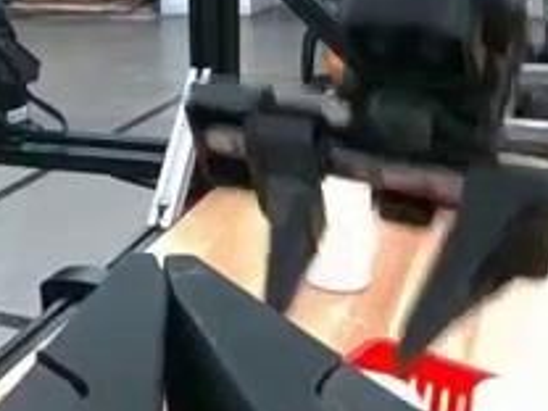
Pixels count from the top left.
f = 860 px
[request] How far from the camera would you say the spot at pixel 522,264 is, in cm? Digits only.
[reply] 34.4
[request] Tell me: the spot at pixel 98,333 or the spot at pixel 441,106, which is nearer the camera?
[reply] spot at pixel 98,333
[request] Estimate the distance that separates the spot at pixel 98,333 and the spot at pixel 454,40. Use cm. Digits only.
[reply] 26.7
